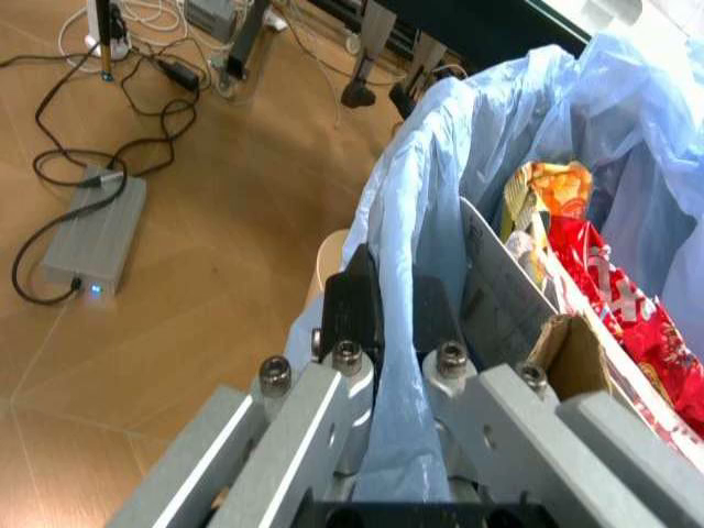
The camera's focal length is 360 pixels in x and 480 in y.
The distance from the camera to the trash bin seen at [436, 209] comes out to 13.3 centimetres.
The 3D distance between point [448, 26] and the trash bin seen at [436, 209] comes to 15.7 centimetres.
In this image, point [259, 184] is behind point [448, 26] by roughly 88.9 centimetres.
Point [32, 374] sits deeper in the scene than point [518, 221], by 51.0 centimetres.
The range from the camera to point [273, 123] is 130.6 centimetres.
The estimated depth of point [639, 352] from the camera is 13.4 centimetres.
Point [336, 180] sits 129.6 centimetres from the camera.
